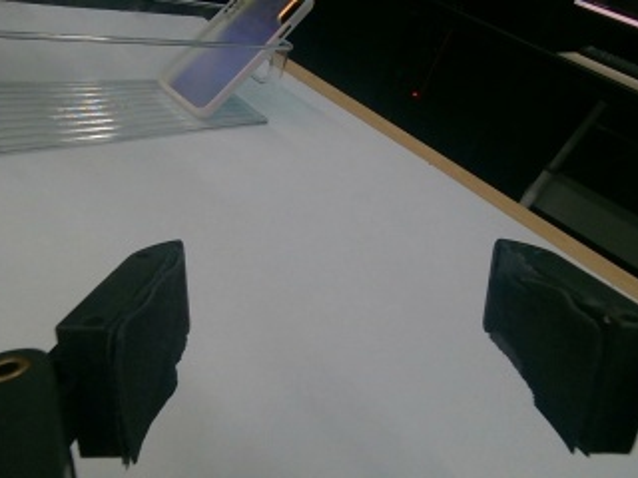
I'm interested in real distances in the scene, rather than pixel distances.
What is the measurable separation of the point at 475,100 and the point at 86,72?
158.0 cm

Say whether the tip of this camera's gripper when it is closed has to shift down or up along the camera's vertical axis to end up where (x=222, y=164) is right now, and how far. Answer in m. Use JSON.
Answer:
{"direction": "up", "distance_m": 0.064}

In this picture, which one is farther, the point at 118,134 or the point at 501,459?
the point at 118,134

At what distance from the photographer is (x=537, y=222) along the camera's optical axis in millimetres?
475

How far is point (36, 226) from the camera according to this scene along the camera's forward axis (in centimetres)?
22.1

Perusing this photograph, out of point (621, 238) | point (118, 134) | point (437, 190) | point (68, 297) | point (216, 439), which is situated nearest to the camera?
point (216, 439)

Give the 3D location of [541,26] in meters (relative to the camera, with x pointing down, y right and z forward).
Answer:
(-0.640, 0.668, 1.326)

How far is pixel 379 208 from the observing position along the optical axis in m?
0.356

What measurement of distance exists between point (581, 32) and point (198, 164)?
141.3cm

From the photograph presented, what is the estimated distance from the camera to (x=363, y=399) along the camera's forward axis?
209mm

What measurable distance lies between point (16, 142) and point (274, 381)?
0.728 ft

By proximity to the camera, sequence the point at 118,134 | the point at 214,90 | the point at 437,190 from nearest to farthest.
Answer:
1. the point at 118,134
2. the point at 214,90
3. the point at 437,190

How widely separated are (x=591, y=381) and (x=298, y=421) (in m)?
0.143

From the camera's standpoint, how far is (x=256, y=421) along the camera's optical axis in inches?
7.16

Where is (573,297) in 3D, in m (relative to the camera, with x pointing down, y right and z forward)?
(0.010, 0.042, 0.072)

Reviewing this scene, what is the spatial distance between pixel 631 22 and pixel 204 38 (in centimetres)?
137.6

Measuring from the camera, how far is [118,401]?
6.5 cm

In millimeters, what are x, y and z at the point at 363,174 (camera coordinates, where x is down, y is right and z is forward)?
(-58, 40, 393)

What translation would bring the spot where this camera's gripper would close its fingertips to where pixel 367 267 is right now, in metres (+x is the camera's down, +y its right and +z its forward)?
(0.013, 0.028, 0.176)

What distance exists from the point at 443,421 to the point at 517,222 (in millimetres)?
265

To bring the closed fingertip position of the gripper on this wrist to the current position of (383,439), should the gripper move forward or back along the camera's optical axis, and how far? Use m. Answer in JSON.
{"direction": "forward", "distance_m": 0.084}

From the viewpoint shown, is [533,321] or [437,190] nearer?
[533,321]

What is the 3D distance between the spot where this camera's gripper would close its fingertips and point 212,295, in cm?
13.0

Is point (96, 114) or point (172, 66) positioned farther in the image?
point (172, 66)

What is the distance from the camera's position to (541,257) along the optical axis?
0.284ft

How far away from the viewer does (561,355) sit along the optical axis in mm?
74

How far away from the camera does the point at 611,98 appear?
3.084 ft
